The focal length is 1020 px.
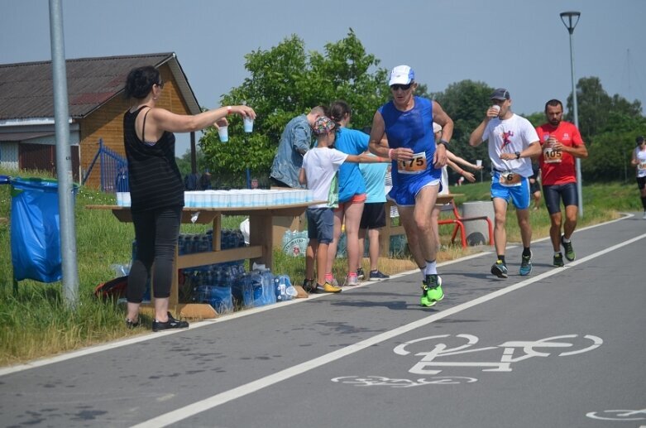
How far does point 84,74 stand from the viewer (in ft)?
147

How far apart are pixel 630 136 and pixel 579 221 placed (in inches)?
1761

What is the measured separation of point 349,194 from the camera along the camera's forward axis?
12.0 m

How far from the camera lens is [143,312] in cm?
934

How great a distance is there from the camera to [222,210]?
31.7 feet

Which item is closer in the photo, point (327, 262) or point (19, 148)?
point (327, 262)

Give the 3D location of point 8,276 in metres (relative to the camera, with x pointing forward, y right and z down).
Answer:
(11.40, -3.51, 0.70)

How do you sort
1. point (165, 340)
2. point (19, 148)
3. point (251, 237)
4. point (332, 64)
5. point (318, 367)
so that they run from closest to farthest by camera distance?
point (318, 367)
point (165, 340)
point (251, 237)
point (19, 148)
point (332, 64)

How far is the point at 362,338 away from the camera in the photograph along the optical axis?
8.05 meters

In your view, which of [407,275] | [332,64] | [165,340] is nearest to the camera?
[165,340]

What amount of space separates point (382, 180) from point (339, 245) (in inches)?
92.0

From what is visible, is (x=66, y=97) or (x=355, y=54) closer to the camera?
(x=66, y=97)

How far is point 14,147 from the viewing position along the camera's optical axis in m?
41.9

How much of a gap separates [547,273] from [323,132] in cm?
368

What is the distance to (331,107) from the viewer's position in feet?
40.1

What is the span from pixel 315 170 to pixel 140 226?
128 inches

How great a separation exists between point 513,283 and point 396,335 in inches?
167

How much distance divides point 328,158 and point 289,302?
5.92 ft

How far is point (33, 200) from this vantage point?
9.23m

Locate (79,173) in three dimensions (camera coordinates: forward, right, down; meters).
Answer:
(41.12, -9.79, -1.63)

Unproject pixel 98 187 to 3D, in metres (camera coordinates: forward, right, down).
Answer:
(37.75, -8.28, -0.98)

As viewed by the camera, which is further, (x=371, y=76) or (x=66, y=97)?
(x=371, y=76)

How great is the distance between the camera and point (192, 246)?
34.9ft
